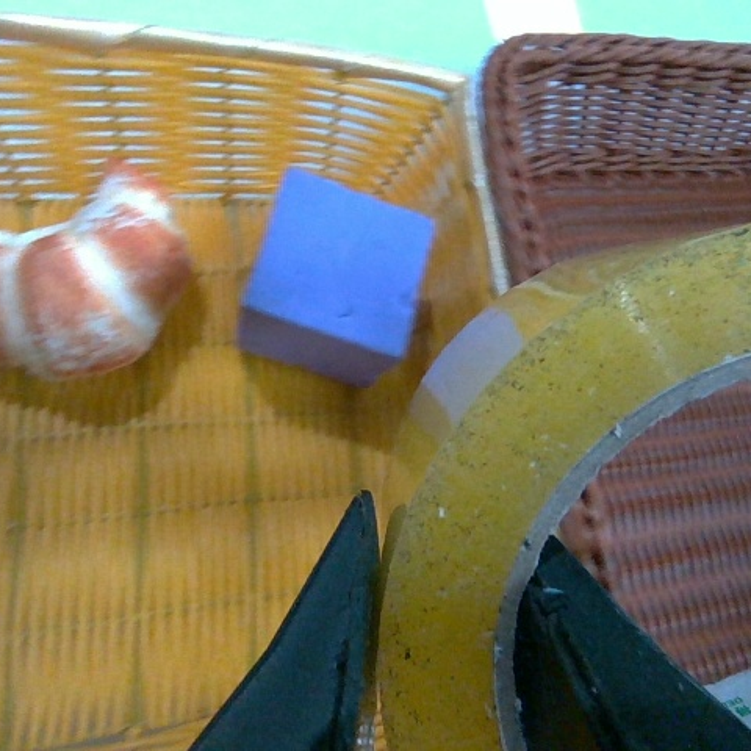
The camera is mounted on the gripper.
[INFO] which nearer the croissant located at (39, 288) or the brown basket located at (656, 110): The croissant.
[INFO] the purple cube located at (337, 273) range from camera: 0.226 metres.
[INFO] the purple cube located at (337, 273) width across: 0.060 metres.
